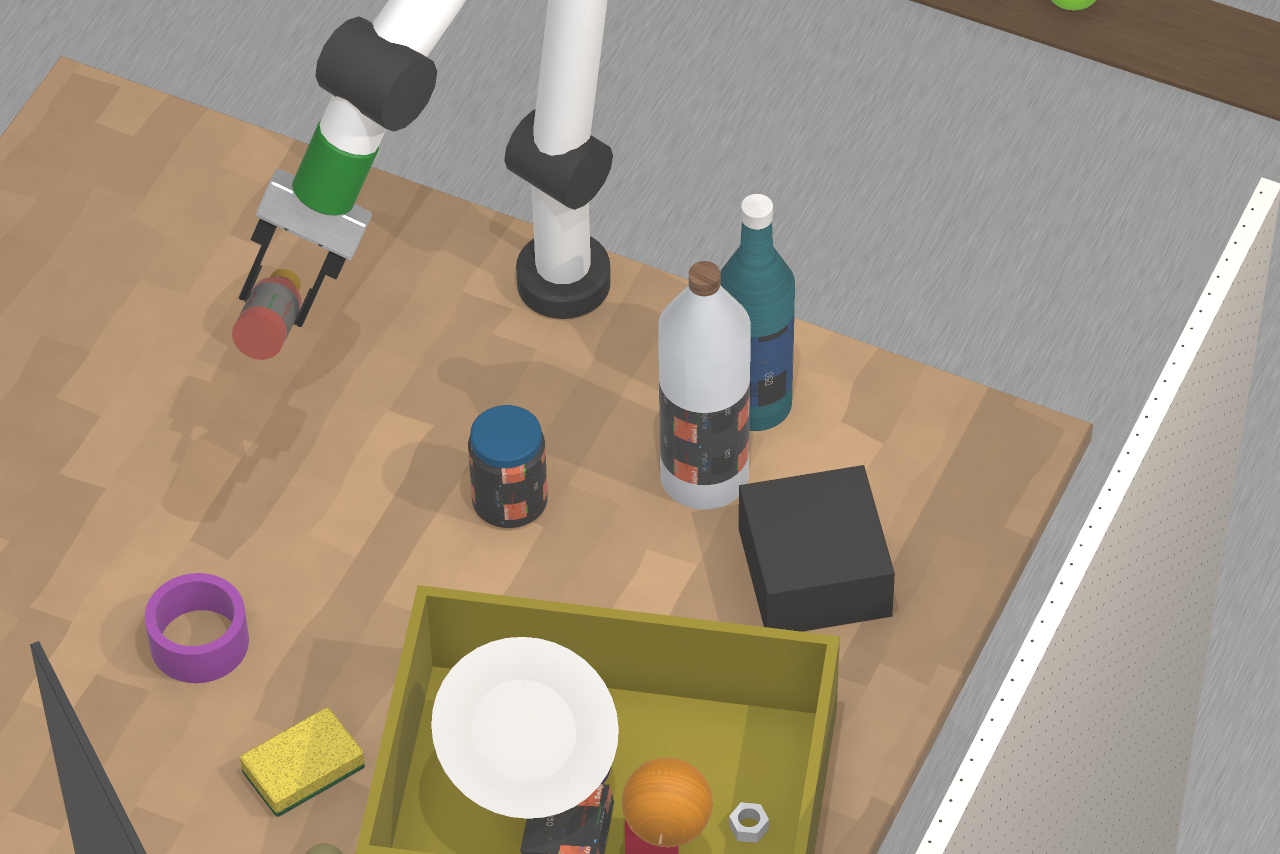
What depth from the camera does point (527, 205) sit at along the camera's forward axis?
567.6 cm

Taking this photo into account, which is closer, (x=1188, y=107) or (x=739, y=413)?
(x=739, y=413)

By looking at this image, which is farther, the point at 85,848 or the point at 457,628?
the point at 457,628

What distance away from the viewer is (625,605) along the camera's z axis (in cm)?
420.1

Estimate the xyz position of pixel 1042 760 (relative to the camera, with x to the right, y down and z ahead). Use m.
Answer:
(0.355, 0.294, 3.821)

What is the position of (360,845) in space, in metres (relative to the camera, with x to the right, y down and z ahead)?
(-0.251, 0.376, 3.895)

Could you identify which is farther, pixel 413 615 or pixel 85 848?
pixel 413 615

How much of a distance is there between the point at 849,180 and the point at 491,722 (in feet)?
6.071

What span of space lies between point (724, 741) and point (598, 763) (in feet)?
0.538

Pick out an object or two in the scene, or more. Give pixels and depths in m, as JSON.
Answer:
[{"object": "bottle", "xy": [704, 392], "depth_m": 4.123}]

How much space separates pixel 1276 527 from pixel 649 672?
4.795ft

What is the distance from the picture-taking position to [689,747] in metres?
4.095

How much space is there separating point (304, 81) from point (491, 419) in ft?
5.596

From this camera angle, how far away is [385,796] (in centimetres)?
395.8

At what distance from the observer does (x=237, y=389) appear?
172.07 inches

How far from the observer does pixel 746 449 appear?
423.9 centimetres

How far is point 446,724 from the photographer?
13.046 feet

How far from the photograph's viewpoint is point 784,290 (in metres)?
4.185
